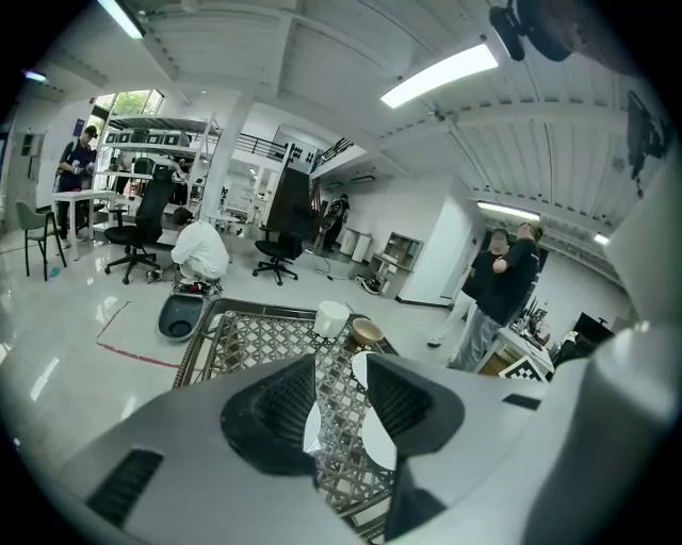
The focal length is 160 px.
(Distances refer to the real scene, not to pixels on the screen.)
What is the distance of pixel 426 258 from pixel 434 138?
2.133 meters

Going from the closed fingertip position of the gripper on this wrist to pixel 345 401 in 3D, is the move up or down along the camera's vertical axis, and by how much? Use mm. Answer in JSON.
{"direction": "down", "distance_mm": 241}

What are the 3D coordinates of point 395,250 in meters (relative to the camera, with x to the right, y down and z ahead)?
(1.288, -0.551, 3.444)

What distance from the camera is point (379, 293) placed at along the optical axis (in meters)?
3.216

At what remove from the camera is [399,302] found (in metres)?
3.197

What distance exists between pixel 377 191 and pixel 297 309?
4802 millimetres

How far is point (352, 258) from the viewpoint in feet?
14.569

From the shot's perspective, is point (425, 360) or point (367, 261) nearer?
point (425, 360)

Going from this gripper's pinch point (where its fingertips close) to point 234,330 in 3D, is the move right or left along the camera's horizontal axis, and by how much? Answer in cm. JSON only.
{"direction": "left", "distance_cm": 29.9}

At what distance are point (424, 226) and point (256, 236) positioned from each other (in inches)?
134.28

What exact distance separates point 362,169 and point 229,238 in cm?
408.7

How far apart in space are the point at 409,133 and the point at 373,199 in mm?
2652

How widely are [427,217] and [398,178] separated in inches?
65.42

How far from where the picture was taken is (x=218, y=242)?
1418mm

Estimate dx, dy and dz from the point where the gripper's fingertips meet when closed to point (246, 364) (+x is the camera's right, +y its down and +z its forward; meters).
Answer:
(-0.223, 0.158, 0.212)

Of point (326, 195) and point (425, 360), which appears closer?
point (425, 360)

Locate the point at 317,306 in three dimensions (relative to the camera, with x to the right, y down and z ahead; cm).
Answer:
(-26.5, 39.0, 200.7)

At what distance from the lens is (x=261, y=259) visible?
9.061ft

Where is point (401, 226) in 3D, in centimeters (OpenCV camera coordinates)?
(144.5, -112.8, 345.7)

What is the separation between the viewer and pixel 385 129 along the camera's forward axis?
2.134 metres

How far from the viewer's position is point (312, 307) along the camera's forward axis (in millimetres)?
1942

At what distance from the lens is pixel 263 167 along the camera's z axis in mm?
6600

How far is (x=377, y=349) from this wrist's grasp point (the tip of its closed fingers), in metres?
0.498

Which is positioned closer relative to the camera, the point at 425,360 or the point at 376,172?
the point at 425,360

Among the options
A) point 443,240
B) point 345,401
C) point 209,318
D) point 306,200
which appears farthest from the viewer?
point 306,200

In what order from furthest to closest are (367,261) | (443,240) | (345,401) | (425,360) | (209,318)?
(367,261) > (443,240) > (425,360) > (209,318) > (345,401)

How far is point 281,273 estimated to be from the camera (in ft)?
8.321
